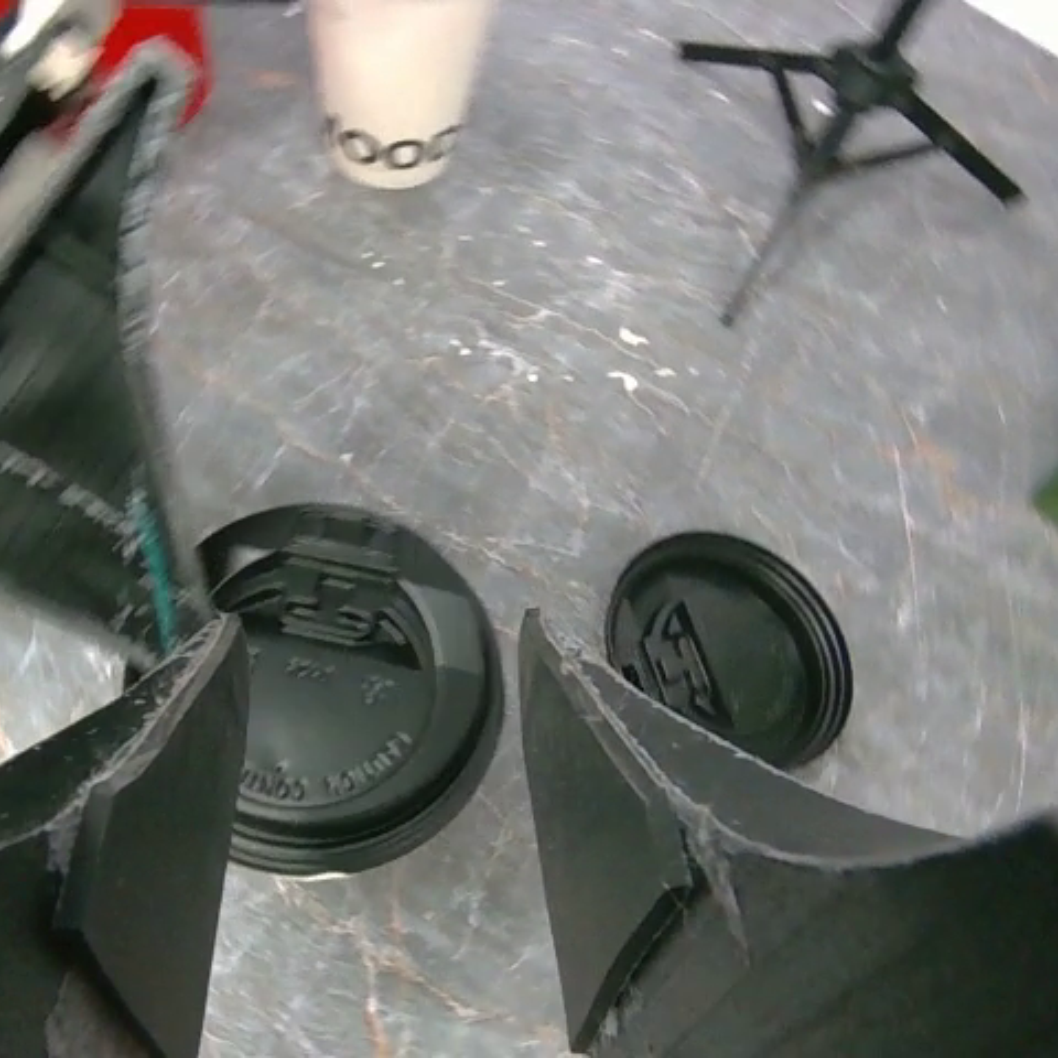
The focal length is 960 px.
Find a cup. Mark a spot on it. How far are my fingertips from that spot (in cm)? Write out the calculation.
Where the fingertips would meet: pixel (381, 639), depth ≈ 15.0 cm
Cup: pixel (413, 93), depth ≈ 40.2 cm
Forward = object depth − fingertip depth = 40.2 − 15.0 = 25.2 cm
Right of the fingertips ≈ 1.1 cm
Down from the fingertips ≈ -20.3 cm
Distance = √(forward² + right² + down²) = √(25.2² + 1.1² + (-20.3)²) = 32.4 cm
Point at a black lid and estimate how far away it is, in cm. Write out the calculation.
Location: (724, 640)
Edges: (624, 576), (848, 703)
Size in pixels = √((848 − 624)² + (703 − 576)²) = 257 px
Real size ≈ 9.0 cm
Distance = focal length × real size / size in pixels = 960 × 9.0 / 257 = 33.6 cm
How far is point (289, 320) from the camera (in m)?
0.42
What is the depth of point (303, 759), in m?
0.21
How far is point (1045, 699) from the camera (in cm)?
35.7
